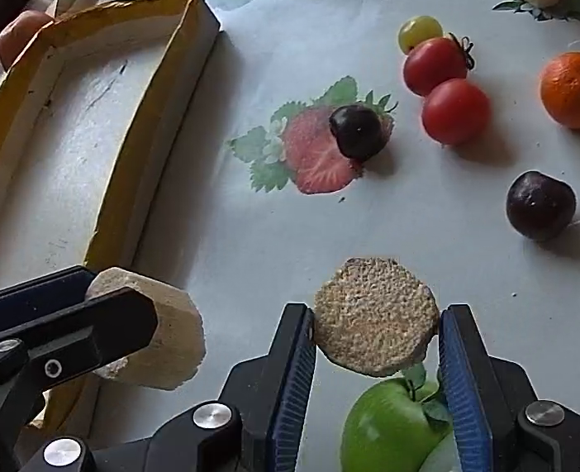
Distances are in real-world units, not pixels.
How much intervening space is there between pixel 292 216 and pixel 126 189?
3.76 inches

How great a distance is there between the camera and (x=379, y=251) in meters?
0.223

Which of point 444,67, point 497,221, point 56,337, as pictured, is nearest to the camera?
point 56,337

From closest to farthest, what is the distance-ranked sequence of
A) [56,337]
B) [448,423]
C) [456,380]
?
[456,380], [56,337], [448,423]

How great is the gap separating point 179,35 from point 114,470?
28.1cm

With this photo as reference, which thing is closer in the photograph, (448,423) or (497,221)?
(448,423)

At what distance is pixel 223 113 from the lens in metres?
0.306

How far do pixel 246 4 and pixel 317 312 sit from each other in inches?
11.34

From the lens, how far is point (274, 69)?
303mm

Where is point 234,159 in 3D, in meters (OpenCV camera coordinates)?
(-0.032, -0.042, 0.286)

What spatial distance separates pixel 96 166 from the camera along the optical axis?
1.104 feet

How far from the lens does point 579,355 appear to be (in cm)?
16.4

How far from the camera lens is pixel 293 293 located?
0.765ft

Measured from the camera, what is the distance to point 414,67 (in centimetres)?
23.3

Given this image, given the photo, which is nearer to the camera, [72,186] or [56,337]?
[56,337]

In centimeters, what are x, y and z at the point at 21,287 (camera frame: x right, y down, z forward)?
(-9.7, 2.0, 16.3)

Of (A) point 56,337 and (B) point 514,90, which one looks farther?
(B) point 514,90

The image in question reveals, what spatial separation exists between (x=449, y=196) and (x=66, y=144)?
29.2cm

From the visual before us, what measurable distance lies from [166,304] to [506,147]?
163 mm

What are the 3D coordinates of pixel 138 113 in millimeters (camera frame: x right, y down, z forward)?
(-87, -67, 273)

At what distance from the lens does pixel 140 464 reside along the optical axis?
0.077m

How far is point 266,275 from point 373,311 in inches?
4.99

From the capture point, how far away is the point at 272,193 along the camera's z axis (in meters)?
0.264
